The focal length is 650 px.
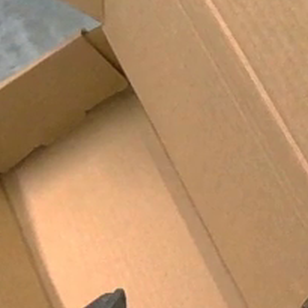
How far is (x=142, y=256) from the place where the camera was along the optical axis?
12.33 inches

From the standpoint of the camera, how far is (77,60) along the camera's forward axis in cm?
32.0

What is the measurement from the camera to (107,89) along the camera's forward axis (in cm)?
34.3

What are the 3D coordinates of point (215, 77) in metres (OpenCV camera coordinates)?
(0.019, -0.023, 0.199)

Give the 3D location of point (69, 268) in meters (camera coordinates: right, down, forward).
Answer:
(-0.041, 0.057, 0.329)

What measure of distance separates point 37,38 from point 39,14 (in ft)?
0.050

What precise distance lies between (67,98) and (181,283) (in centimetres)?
10.9

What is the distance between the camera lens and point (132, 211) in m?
0.324

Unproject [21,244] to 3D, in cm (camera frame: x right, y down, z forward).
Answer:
(-6.6, 4.6, 34.0)

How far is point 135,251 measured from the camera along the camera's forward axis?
316 mm

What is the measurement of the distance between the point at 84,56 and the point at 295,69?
0.579 ft

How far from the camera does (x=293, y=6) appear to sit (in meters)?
0.156

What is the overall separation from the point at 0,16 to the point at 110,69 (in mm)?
113

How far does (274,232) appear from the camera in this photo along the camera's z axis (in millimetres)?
185

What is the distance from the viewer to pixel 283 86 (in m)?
0.162

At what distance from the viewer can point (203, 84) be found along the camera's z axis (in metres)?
0.211
